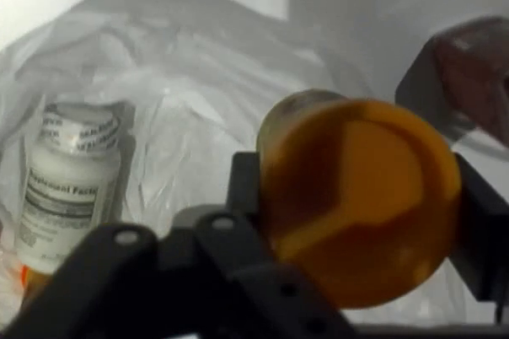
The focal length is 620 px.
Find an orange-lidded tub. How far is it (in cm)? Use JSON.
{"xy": [367, 202], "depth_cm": 14.5}
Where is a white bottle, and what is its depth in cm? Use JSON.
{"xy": [68, 189], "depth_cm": 30.7}
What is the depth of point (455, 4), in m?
0.346
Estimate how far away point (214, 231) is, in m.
0.122
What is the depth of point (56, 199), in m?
0.308
